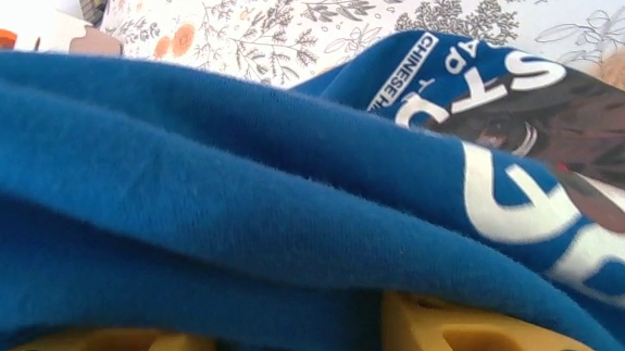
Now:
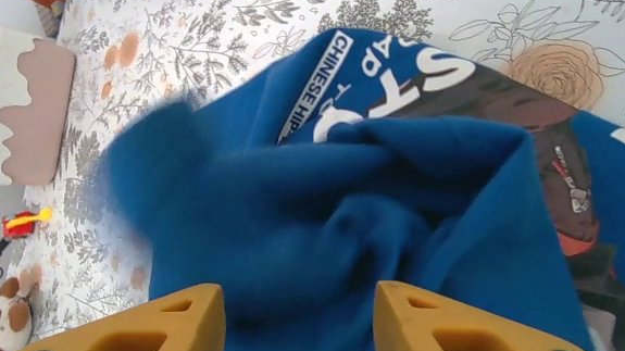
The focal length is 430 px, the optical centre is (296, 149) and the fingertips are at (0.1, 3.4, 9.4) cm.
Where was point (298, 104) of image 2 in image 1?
[379, 95]
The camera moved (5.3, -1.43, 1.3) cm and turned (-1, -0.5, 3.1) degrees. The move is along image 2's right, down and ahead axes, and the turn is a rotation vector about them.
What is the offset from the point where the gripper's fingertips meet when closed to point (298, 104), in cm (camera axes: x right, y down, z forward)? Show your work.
In image 1: (379, 95)
Lens distortion: small
With the camera's turn undone = (379, 95) rotated by (1, 0.5, -3.1) degrees = (380, 83)
Parallax in x = 380 - 298 = 82 px
Pixels from centre = 380 - 296 = 84 px
Depth = (focal length * move right - pixels from centre * move ahead) / parallax = (430 * 5.3 - 84 * 1.3) / 82 = (2279 - 109.2) / 82 = 2169.8 / 82 = 26.5 cm
Right of the camera = (x - centre x) * depth / focal length = (298 - 296) * 26.5 / 430 = 0.1 cm
Down from the camera = (y - centre y) * depth / focal length = (104 - 149) * 26.5 / 430 = -2.8 cm
From the fingertips = (right, down, depth) - fingertips = (0.1, -2.8, 26.5) - (0.1, 3.4, 9.4) = (0.0, -6.2, 17.1) cm
Between the fingers? no
